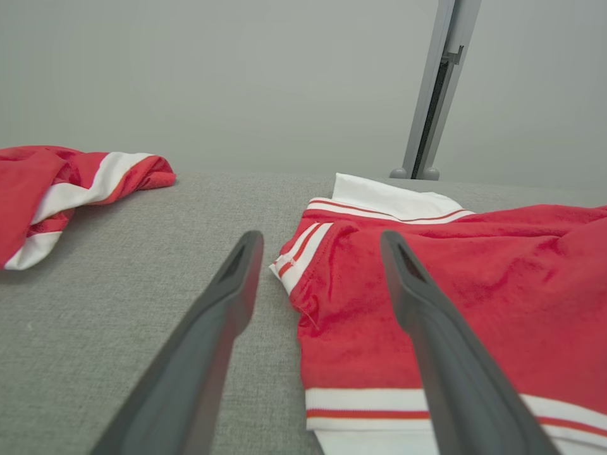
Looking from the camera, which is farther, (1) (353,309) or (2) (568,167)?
(2) (568,167)

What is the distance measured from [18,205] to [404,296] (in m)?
0.290

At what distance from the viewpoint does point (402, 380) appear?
0.156 meters

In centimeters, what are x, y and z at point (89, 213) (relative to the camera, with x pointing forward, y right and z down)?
(30.7, -20.0, -1.3)

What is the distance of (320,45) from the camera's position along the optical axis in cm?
60.0

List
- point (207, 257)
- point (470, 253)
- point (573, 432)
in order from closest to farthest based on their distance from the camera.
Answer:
point (573, 432) → point (470, 253) → point (207, 257)

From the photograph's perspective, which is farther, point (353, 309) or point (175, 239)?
point (175, 239)

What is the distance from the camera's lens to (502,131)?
0.677 meters

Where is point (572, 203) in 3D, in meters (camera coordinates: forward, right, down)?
(0.360, 0.343, -0.032)

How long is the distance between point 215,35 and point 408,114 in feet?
1.339

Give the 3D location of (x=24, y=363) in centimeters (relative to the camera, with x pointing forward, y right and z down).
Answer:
(17.4, -15.2, 7.4)

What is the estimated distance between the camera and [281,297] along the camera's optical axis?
21.4cm

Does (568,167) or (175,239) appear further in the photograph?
(568,167)

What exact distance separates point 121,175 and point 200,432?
1.103 ft

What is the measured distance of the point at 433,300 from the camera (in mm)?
76

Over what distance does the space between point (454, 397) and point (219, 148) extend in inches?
28.38

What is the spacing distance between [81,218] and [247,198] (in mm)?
151

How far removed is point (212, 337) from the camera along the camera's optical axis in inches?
2.85

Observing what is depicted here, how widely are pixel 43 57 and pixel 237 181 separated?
0.544 metres

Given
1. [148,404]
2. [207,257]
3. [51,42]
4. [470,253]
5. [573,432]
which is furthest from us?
[51,42]

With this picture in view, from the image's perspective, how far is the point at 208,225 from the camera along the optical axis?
0.951ft

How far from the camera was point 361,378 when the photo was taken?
157 mm

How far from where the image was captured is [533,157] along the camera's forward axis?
2.317 feet
